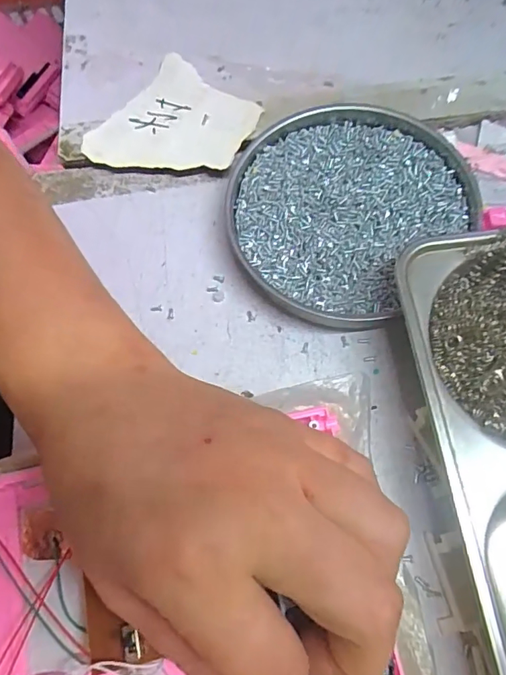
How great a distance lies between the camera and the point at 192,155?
11.77 inches

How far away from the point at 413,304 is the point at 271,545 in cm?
14.4

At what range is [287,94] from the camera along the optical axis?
1.073 ft

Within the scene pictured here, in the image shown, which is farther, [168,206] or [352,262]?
[168,206]

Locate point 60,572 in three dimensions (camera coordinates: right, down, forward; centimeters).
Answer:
(-8.0, 9.8, 20.2)

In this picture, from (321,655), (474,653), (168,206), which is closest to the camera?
(321,655)

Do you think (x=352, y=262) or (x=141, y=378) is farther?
(x=352, y=262)

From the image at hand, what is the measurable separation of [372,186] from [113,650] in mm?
264

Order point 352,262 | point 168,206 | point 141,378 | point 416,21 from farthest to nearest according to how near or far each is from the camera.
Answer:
point 416,21 > point 168,206 > point 352,262 > point 141,378

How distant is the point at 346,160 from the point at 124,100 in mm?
153

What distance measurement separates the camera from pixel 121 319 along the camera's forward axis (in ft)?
0.639

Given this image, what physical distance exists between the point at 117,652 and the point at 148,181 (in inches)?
9.96

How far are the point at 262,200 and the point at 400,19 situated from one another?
19.3 centimetres

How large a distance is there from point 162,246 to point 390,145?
15.1 centimetres

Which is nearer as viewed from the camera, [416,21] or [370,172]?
[370,172]

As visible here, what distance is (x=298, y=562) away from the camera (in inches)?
5.07

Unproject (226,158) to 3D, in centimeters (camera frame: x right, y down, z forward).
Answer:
(-1.6, -10.9, 29.5)

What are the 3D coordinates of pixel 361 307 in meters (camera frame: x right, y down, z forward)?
(0.058, -0.016, 0.261)

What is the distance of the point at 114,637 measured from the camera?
18.4 cm

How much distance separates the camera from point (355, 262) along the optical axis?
27.4 centimetres

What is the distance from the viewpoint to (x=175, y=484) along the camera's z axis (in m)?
0.138

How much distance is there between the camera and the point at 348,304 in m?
0.265

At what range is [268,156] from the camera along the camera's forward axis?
0.950ft
